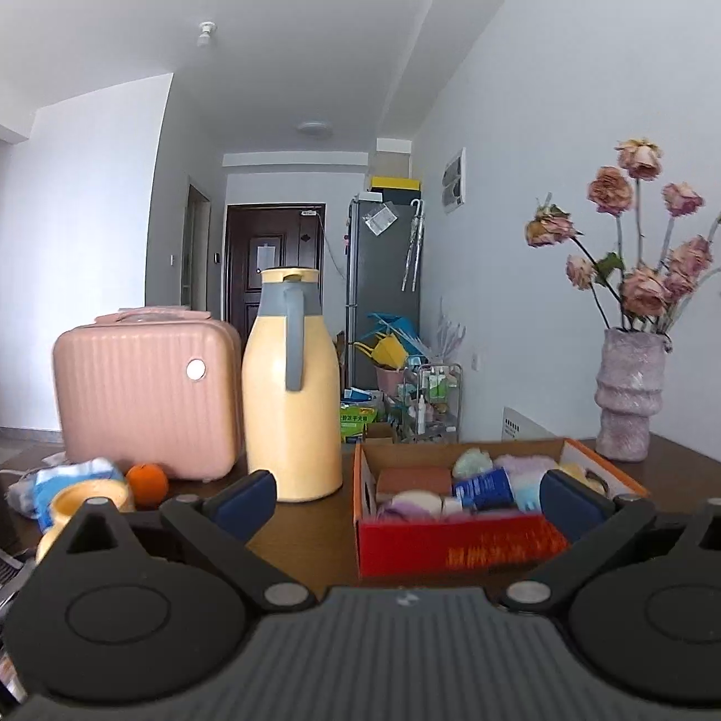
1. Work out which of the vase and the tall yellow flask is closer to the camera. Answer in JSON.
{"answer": "tall yellow flask"}
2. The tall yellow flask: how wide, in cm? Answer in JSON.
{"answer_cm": 13.2}
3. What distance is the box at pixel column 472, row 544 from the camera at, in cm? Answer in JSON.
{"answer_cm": 38.1}
